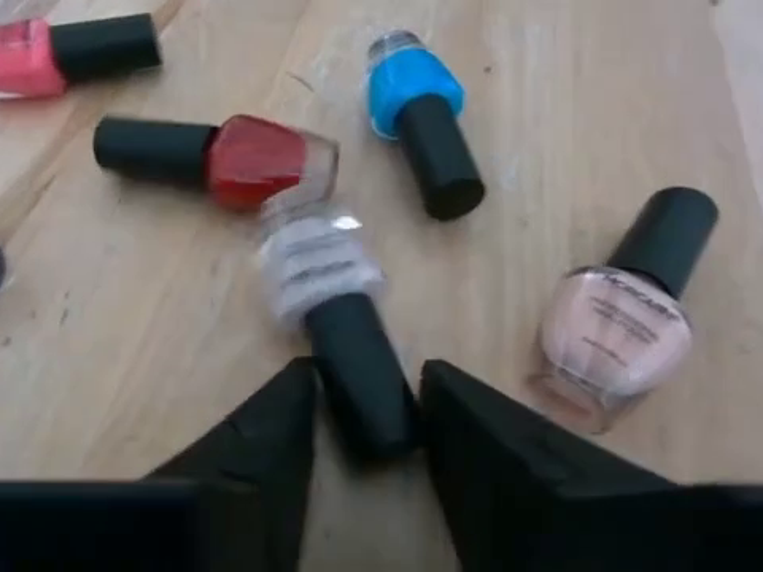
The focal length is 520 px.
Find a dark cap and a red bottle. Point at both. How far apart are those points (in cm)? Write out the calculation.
Dark cap: at (658, 248), depth: about 10.3 cm
Red bottle: at (250, 158), depth: about 11.4 cm
Offset in the image plane: about 8.6 cm
Depth offset = 11.4 - 10.3 = 1.1 cm
Total distance = sqrt(offset in the image plane^2 + depth offset^2) = sqrt(8.6^2 + 1.1^2) = 8.7 cm
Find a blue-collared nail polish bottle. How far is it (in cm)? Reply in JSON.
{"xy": [415, 92], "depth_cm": 12.5}
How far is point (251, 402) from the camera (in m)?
0.08
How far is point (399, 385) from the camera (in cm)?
9.1
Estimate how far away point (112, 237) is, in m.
0.12
